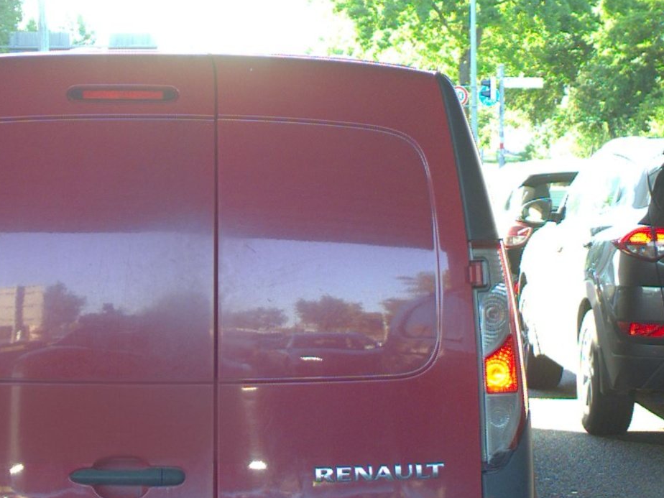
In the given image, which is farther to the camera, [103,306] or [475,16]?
[475,16]

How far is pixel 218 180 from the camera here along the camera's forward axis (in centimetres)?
509

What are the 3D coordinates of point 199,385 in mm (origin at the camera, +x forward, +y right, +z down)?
(5067, -273, 279)

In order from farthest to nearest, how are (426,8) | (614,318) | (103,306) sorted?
(426,8) > (614,318) > (103,306)

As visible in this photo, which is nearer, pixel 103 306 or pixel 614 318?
pixel 103 306

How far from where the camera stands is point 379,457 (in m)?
5.11

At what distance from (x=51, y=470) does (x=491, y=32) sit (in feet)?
232

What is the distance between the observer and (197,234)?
5083mm

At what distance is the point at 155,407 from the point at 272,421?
243mm

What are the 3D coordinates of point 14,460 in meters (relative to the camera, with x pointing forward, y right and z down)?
(5.08, -0.66, 0.43)

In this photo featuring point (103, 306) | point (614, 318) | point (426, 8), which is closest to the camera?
point (103, 306)

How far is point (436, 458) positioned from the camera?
16.8 ft

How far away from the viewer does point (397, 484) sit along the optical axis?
5.11m

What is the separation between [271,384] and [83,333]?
40 centimetres

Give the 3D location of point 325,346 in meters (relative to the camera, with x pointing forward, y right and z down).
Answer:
(5.12, -0.01, 0.20)

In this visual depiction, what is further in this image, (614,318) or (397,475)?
(614,318)

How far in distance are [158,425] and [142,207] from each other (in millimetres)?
448

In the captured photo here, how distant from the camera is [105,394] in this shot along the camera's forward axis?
508cm

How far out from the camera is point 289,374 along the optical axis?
5.10 meters

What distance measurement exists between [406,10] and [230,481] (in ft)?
225

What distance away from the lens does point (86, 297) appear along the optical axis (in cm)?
510

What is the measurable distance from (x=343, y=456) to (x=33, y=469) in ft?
2.10

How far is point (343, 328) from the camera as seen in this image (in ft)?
16.8
